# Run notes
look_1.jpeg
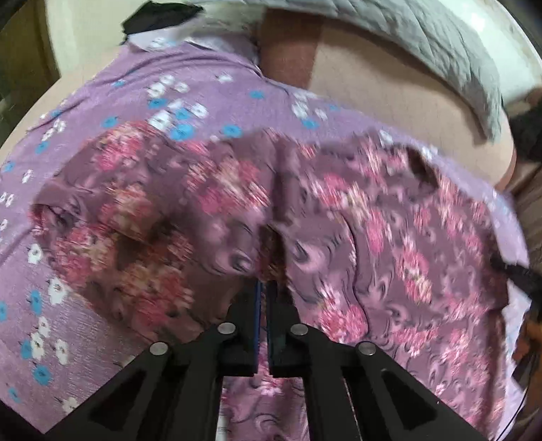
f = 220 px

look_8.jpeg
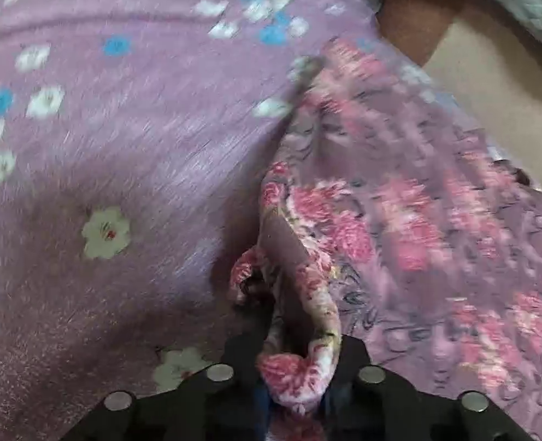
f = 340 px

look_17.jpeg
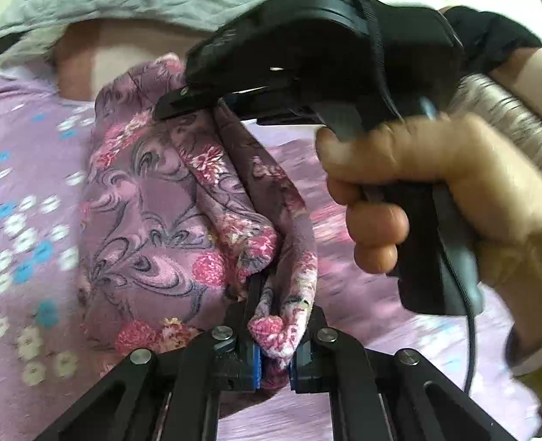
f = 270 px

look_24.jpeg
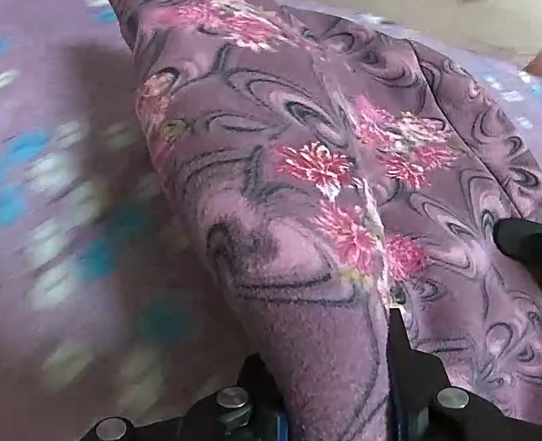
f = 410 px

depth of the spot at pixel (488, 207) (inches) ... 7
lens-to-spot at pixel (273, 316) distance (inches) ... 3
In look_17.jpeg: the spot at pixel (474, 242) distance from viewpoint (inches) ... 3
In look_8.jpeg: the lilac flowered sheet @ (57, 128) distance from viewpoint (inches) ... 6
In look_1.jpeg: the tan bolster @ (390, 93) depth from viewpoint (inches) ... 12
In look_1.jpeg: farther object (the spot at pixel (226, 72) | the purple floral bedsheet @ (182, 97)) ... spot at pixel (226, 72)
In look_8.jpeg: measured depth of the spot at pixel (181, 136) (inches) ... 7
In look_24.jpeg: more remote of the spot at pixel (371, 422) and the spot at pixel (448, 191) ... spot at pixel (448, 191)
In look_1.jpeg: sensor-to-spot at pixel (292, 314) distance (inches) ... 3
